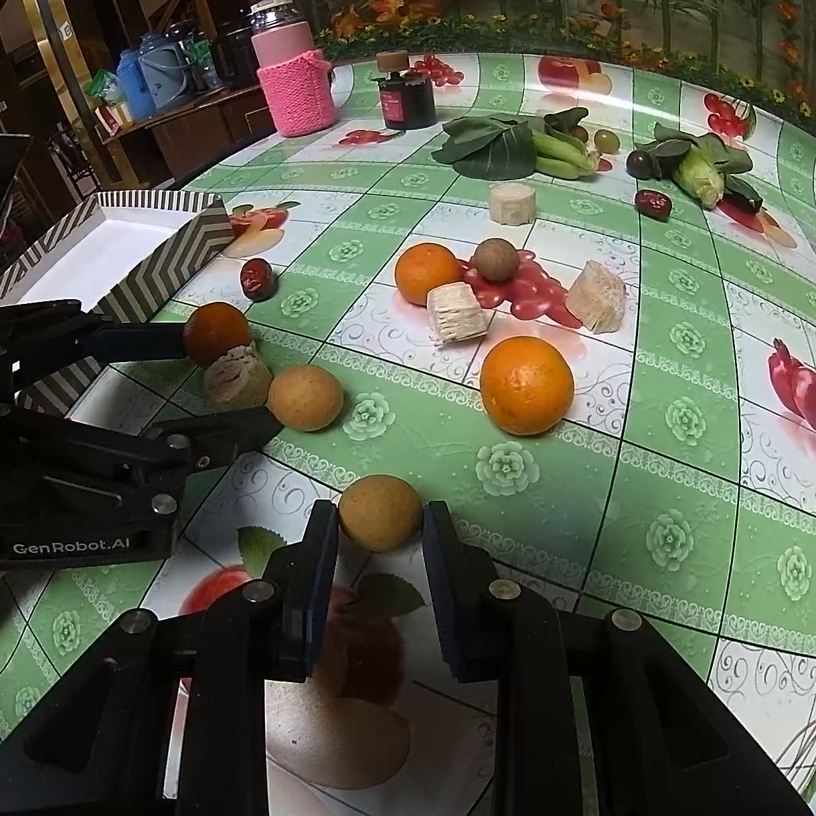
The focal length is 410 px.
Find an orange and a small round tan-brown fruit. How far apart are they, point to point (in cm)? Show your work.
Orange: pixel (527, 382), depth: about 12.6 cm
Small round tan-brown fruit: pixel (379, 506), depth: about 11.2 cm
Difference across the image: about 5.9 cm
Depth difference = 12.6 - 11.2 = 1.4 cm
Straight-line distance = sqrt(difference across the image^2 + depth difference^2) = sqrt(5.9^2 + 1.4^2) = 6.1 cm
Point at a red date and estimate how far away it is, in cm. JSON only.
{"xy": [256, 276], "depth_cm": 21.0}
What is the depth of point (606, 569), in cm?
11.1
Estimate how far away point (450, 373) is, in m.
0.167
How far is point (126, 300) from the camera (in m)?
0.208
